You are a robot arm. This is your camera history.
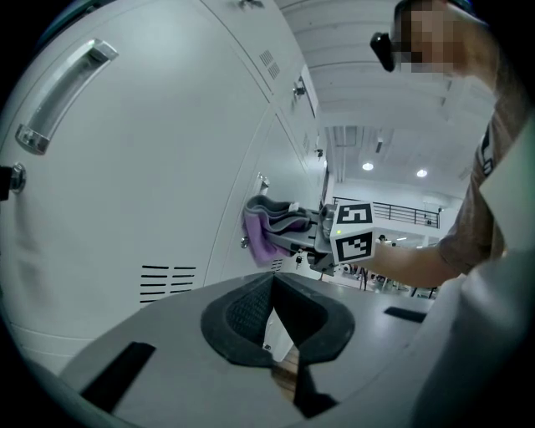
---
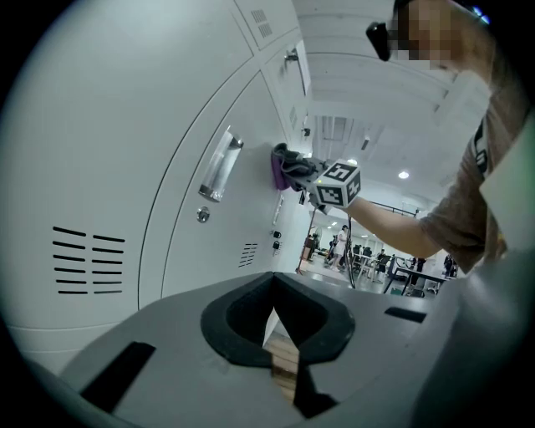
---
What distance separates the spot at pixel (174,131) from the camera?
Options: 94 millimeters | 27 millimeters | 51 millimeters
94 millimeters
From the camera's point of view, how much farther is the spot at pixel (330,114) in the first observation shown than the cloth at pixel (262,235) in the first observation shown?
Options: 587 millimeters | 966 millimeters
966 millimeters
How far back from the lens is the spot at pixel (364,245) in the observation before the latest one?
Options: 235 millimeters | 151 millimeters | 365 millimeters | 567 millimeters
151 millimeters
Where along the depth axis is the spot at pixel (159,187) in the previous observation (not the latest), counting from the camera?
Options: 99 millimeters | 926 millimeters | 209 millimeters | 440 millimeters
99 millimeters
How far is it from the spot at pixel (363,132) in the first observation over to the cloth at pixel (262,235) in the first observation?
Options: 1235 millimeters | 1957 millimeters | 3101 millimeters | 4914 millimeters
4914 millimeters
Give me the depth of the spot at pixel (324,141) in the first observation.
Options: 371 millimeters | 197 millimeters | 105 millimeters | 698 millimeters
698 millimeters
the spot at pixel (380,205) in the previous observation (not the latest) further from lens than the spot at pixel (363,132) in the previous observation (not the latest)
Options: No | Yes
Yes
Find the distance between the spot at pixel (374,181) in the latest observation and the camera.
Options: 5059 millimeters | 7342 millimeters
5059 millimeters
